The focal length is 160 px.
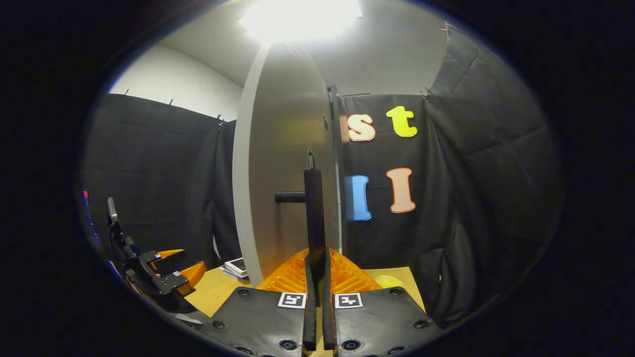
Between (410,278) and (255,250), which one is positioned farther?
(410,278)

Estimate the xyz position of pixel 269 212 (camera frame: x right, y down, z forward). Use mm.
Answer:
(-40, 29, 123)

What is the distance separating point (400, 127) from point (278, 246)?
1086 mm

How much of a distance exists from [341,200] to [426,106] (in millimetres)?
1092

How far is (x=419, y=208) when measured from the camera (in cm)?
82.0

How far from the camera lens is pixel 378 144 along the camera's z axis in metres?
0.929

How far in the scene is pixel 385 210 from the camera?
0.866 metres

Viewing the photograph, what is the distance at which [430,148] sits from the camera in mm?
836

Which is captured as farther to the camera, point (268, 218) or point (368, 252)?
point (368, 252)

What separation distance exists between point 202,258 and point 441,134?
82.84 inches

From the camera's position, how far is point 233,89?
1932 mm

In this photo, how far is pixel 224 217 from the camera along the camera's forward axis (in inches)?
40.34

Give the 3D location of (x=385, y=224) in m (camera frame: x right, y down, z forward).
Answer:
(0.393, 0.286, 0.855)

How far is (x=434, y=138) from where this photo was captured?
817 millimetres

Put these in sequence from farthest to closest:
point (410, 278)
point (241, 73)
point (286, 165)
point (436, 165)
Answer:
point (241, 73)
point (436, 165)
point (410, 278)
point (286, 165)

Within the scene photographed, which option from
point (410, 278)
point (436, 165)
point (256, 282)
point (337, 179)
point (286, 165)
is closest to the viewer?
point (256, 282)

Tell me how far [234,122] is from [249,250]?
141.0 cm

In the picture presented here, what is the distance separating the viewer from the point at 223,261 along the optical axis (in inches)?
38.95

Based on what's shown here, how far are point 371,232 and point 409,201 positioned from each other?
1.021ft

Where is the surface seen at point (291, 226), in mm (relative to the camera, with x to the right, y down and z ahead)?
(-27, 51, 152)

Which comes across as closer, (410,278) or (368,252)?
(410,278)

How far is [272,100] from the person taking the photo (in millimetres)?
138

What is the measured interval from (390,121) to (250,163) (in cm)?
108.2
